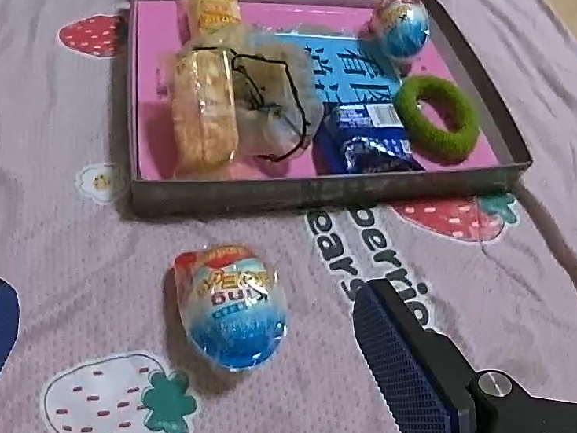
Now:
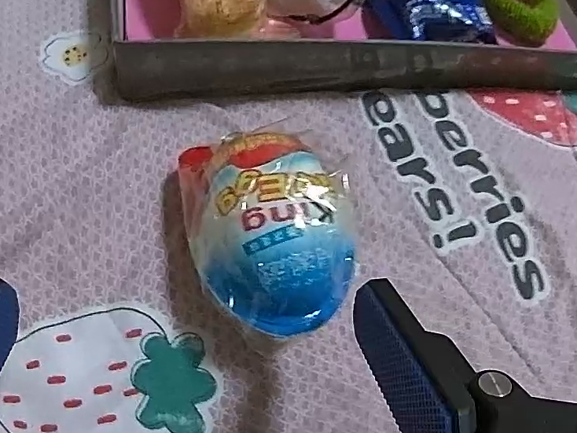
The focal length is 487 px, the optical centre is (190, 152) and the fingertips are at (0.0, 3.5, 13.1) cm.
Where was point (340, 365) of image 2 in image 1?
[279, 394]
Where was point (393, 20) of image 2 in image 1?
[333, 156]
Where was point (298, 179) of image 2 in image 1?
[246, 275]
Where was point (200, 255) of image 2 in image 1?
[187, 321]
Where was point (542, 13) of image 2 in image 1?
[462, 137]
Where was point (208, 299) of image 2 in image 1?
[191, 348]
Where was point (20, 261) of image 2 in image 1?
[69, 324]
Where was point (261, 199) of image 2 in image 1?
[223, 287]
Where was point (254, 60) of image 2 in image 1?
[228, 192]
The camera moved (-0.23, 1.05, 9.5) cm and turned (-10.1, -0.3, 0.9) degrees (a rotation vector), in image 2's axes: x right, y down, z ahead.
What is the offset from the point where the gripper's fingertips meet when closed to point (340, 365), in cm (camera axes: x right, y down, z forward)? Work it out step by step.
In image 1: (279, 394)
Lens distortion: too large to triangulate
Estimated depth ~ 15.1 cm
Right of the camera ~ 5.2 cm
Down from the camera ~ 7.3 cm
Offset = (right, down, depth) - fingertips = (5.2, 7.3, 15.1) - (0.0, 3.5, 13.1) = (5.2, 3.8, 2.0) cm
Between the fingers? no
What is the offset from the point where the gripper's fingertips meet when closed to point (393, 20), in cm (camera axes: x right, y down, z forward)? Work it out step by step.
In image 1: (333, 156)
Lens distortion: too large to triangulate
Estimated depth ~ 22.1 cm
Right of the camera ~ 10.1 cm
Down from the camera ~ -6.6 cm
Offset = (right, down, depth) - fingertips = (10.1, -6.6, 22.1) - (0.0, 3.5, 13.1) = (10.1, -10.1, 9.0) cm
Between the fingers? no
